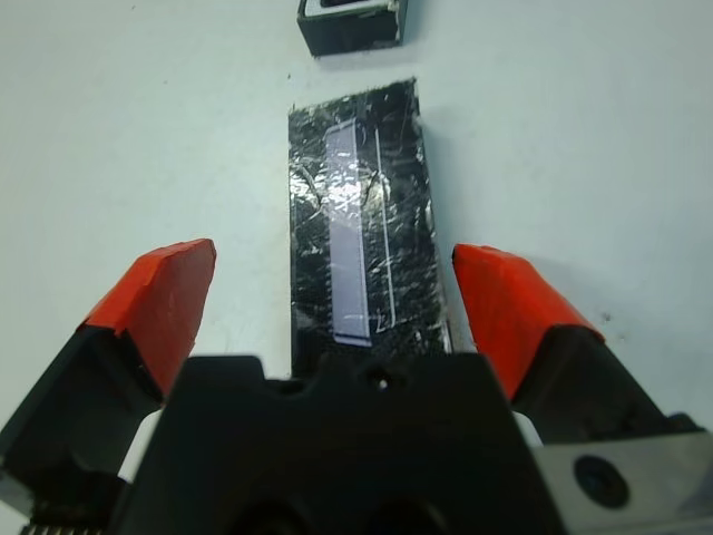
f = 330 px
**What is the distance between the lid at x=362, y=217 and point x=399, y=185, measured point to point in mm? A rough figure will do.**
19 mm

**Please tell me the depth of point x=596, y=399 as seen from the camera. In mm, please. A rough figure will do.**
64 mm

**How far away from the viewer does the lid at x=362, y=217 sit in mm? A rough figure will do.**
131 mm

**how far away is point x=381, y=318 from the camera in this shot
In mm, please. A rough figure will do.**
121 mm

